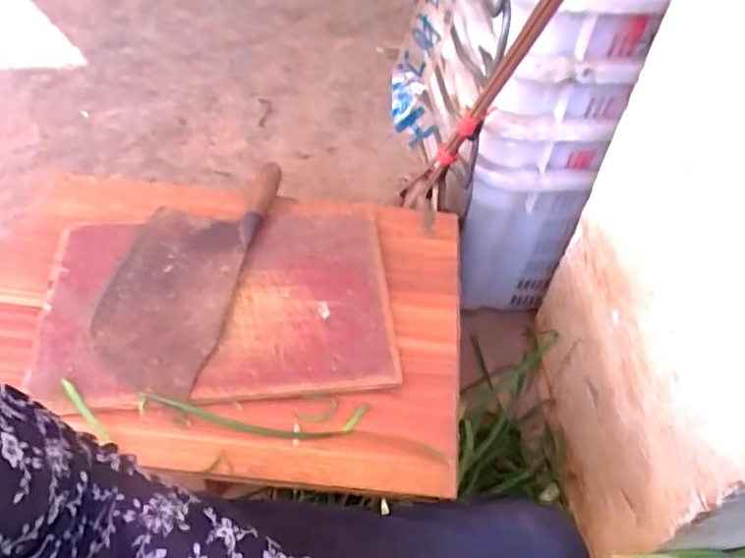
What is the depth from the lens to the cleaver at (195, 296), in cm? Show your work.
Opposite edges: (271, 162), (179, 401)
True size parallel to the image plane ≈ 29.8 cm
Size in pixels = √((271 − 179)² + (401 − 162)²) = 256 px
Focal length ≈ 620 px
Depth = focal length × true size / size in pixels = 620 × 29.8 / 256 = 72.2 cm
